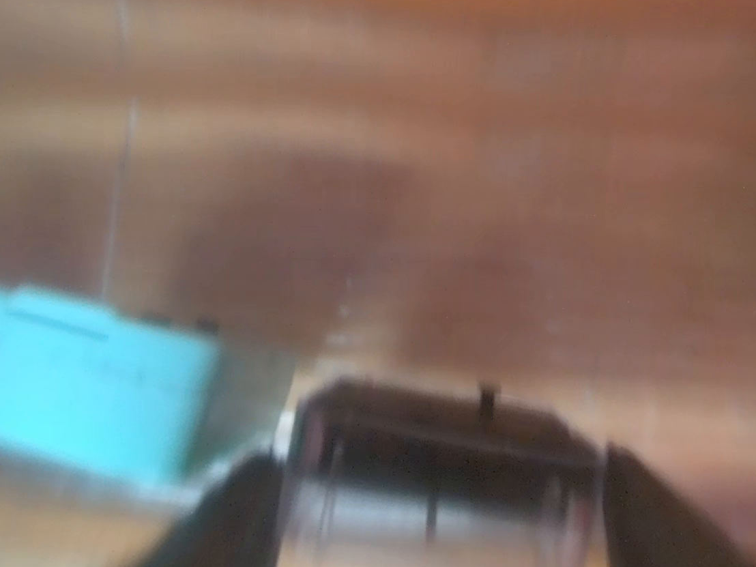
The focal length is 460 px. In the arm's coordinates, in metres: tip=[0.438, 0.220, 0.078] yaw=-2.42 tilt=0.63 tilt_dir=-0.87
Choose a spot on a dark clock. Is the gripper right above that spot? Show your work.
Dark clock: at (435, 441)
Spot straight below the gripper: (441, 493)
Offset right in the image ~ -0.002 m
Offset up in the image ~ 0.013 m
Image right, in the arm's axes = (cos(yaw), sin(yaw)) = (cos(-2.42), sin(-2.42)) = (-0.751, -0.661)
Image up, in the arm's axes = (-sin(yaw), cos(yaw)) = (0.661, -0.751)
Move = offset right * image right + offset up * image up = -0.002 * (-0.751, -0.661) + 0.013 * (0.661, -0.751) = (0.010, -0.008) m
New position = tip + move = (0.438, 0.220) + (0.010, -0.008) = (0.448, 0.212) m
Length of the move = sqrt(0.010**2 + (-0.008)**2) = 0.013 m
Lined up (within 0.02 m)? 0.013 < 0.02, so yes
